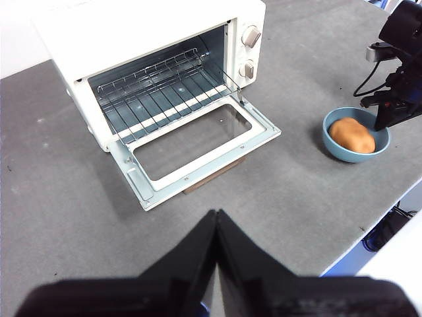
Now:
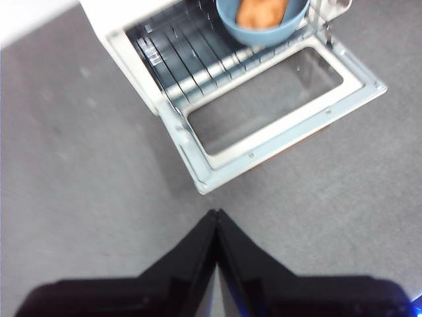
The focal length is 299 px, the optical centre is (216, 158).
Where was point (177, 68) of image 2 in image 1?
[127, 115]
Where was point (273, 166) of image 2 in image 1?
[204, 190]
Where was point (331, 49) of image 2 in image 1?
[243, 106]
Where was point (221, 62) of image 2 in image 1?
[161, 112]
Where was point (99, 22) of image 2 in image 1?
[70, 73]
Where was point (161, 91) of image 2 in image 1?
[113, 132]
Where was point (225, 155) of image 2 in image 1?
[165, 180]
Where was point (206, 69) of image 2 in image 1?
[151, 117]
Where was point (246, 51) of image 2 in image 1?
[181, 105]
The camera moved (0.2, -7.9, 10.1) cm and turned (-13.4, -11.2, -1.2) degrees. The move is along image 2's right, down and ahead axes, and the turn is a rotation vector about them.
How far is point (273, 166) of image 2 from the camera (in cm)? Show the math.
Same point in image 1: (204, 190)
Lens distortion: small
With the camera's turn undone = (204, 190) rotated by (13.4, 11.2, 1.2) degrees = (263, 120)
Parallax in y = 120 - 166 = -46 px
Pixels from centre = 120 - 158 = -38 px
Depth = (focal length × move down - pixels from centre × move ahead) / parallax = (299 × (-7.9) - (-38) × 10.1) / (-46) = (-2362.1 - (-383.8)) / (-46) = -1978.3 / (-46) = 43.0 cm
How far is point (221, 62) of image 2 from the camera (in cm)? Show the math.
Same point in image 1: (161, 112)
Lens distortion: small
With the camera's turn undone = (161, 112) rotated by (13.4, 11.2, 1.2) degrees = (220, 37)
Parallax in y = 37 - 62 = -25 px
Pixels from centre = 37 - 158 = -121 px
Depth = (focal length × move down - pixels from centre × move ahead) / parallax = (299 × (-7.9) - (-121) × 10.1) / (-25) = (-2362.1 - (-1222.1)) / (-25) = -1140 / (-25) = 45.6 cm
